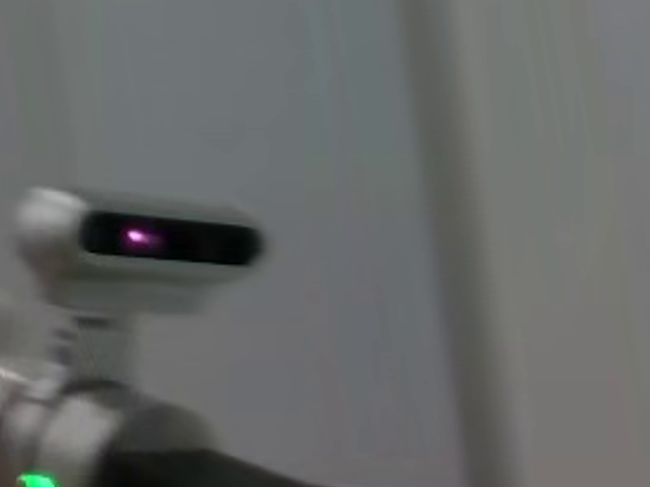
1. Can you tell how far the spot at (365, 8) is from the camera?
1.27 meters
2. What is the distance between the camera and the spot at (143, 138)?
1.28 meters
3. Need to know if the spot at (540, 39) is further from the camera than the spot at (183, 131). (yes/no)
no
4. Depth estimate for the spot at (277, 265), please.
1.27 meters
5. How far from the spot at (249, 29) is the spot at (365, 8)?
0.11 meters
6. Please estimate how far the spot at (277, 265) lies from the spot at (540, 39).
0.36 meters
